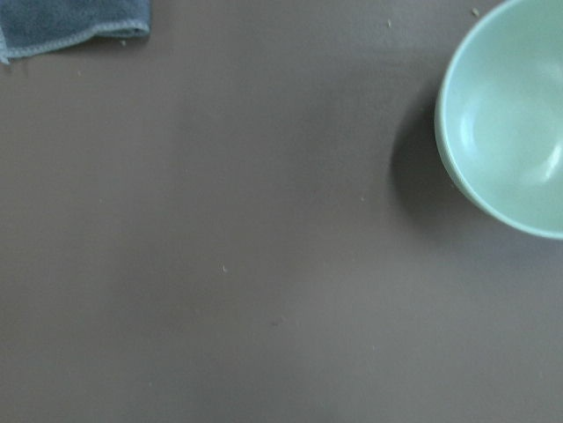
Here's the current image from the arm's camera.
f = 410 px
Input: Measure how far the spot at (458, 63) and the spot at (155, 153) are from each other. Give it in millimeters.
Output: 195 mm
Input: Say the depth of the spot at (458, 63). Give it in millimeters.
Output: 216 mm
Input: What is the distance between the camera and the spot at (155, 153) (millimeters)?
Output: 279 mm
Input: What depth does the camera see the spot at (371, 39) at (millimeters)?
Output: 272 mm
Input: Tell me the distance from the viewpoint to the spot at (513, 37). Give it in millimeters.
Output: 231 mm
